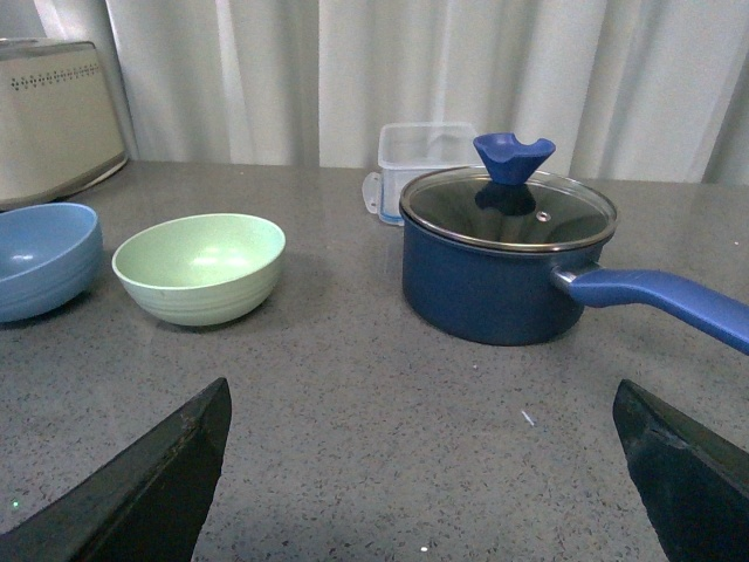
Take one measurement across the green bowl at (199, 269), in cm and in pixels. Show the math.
Real span ≈ 12.5 cm
Edge pixels: (114, 269), (280, 269)
Span in the image = 280 − 114 = 166 px
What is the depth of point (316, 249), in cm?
50.2
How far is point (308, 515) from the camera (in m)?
0.24
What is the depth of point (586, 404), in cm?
30.8
